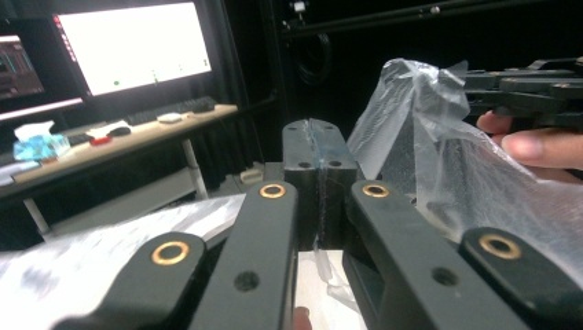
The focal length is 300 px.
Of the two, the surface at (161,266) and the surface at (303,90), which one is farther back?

The surface at (303,90)

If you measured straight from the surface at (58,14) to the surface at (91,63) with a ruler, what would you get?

About 0.21 m

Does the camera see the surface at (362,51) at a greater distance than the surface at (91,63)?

No

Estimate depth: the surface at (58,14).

About 1.22 m

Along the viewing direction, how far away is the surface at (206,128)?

About 1.23 m

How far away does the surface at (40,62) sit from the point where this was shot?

About 1.20 m

